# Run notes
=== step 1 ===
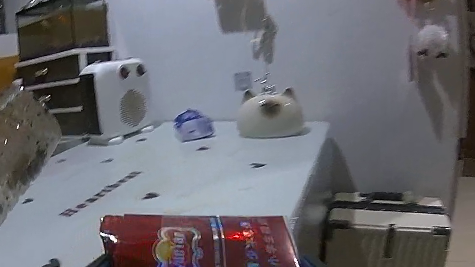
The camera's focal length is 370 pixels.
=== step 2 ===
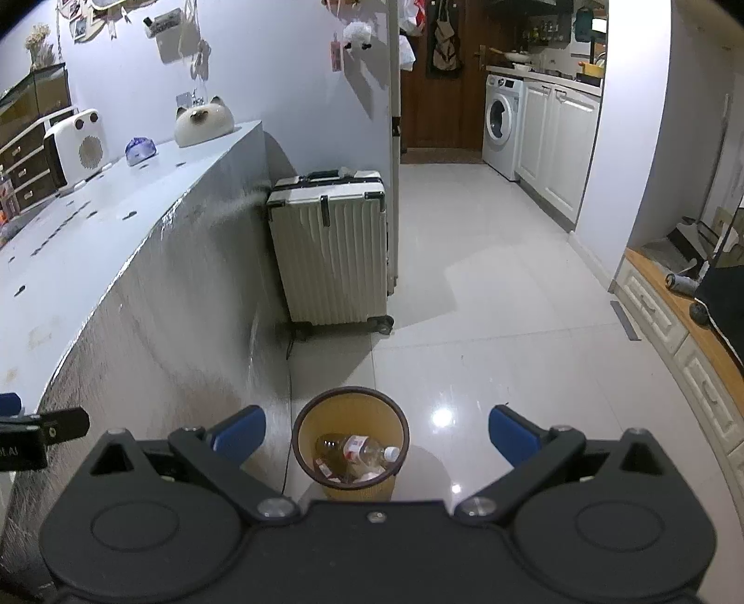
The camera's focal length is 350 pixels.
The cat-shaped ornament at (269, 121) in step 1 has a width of 11 centimeters.
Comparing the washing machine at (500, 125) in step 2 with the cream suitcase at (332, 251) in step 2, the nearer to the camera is the cream suitcase.
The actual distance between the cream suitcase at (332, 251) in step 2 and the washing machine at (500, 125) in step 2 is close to 216 centimeters.
